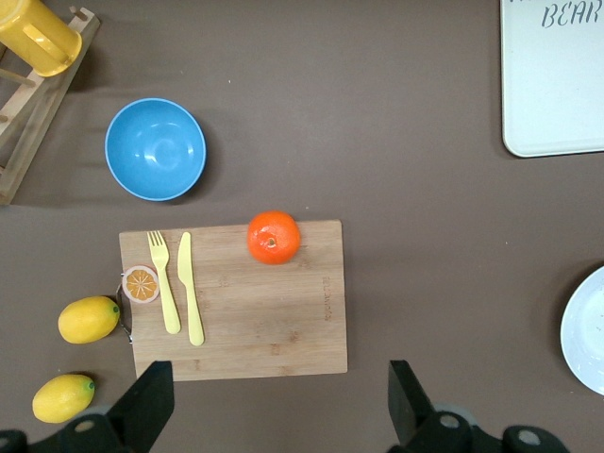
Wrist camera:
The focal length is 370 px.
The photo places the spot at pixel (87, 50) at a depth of 52.2 cm.
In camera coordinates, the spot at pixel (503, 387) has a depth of 57.9 cm.
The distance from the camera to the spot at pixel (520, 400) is 58.2 cm.
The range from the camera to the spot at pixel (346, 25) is 51.8 cm.
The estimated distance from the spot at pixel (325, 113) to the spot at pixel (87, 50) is 35.5 cm.
